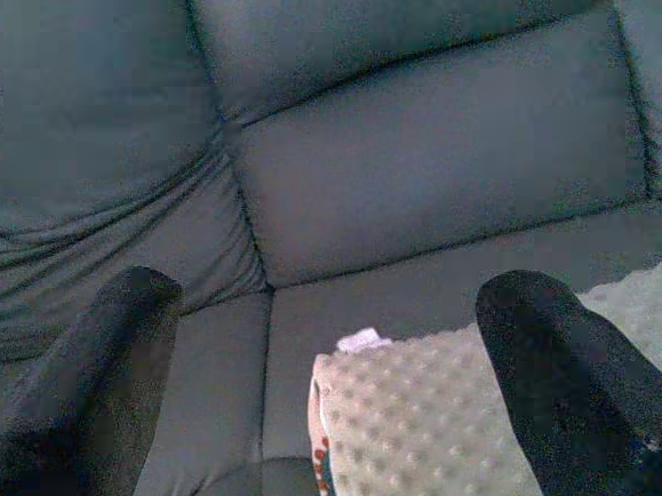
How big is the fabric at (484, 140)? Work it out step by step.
Real size ≈ 52.3 cm
Endpoints: (248, 208), (631, 99)
Size in the image = √((631 - 248)² + (208 - 99)²) = 398 px
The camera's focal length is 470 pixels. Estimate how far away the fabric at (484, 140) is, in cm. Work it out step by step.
Distance from the camera = focal length × real size / size in the image = 470 × 52.3 / 398 = 61.8 cm
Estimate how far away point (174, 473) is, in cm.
44.0
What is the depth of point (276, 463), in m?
0.419
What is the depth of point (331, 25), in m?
0.580
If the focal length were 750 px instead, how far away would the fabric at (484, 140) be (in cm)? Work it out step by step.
Distance from the camera = focal length × real size / size in the image = 750 × 52.3 / 398 = 98.6 cm
